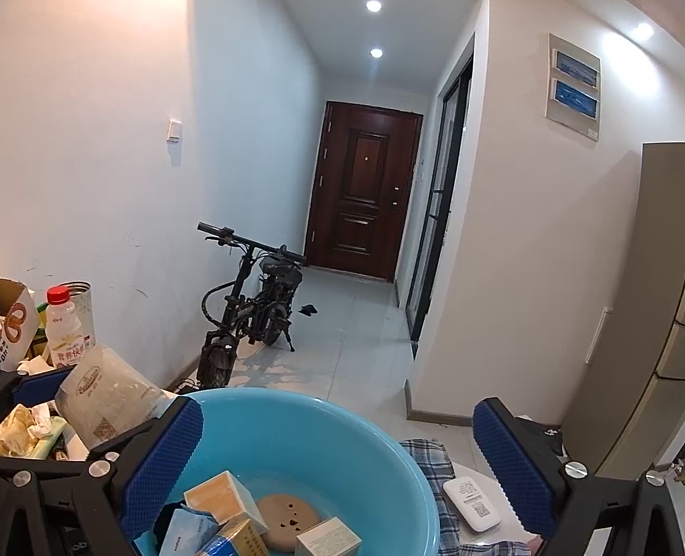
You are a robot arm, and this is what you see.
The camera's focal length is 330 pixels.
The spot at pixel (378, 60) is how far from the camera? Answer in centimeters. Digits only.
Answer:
271.3
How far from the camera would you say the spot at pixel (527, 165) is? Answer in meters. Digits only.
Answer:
1.227
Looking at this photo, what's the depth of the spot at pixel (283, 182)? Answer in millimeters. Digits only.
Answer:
2783
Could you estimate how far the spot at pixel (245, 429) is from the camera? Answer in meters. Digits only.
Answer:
0.338
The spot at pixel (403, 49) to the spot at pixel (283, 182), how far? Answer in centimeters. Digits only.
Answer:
164.3
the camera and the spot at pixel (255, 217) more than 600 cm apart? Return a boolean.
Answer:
false
